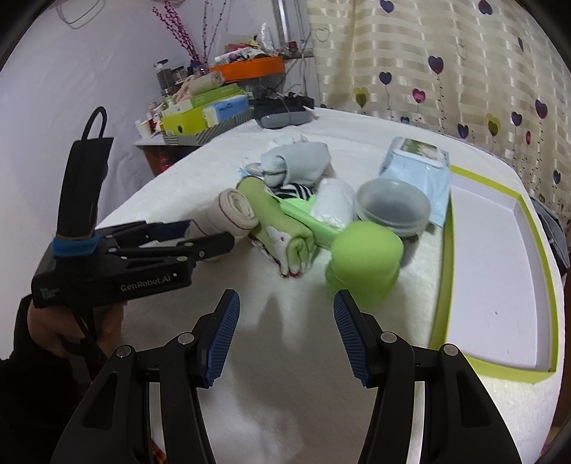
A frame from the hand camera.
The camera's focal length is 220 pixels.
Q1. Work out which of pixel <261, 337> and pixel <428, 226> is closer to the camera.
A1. Pixel <261, 337>.

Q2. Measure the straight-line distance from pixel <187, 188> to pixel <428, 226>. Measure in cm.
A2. ~37.1 centimetres.

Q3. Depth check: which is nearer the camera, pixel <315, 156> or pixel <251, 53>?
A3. Pixel <315, 156>.

